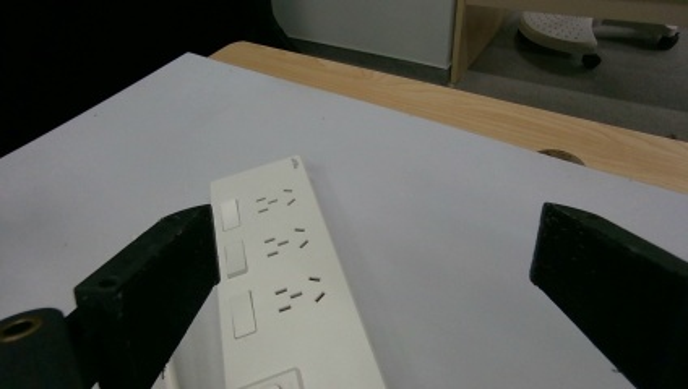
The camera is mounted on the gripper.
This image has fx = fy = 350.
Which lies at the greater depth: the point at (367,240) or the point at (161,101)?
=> point at (161,101)
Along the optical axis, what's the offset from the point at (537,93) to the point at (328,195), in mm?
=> -1056
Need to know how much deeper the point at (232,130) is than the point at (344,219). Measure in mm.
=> 107
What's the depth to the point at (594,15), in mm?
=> 953
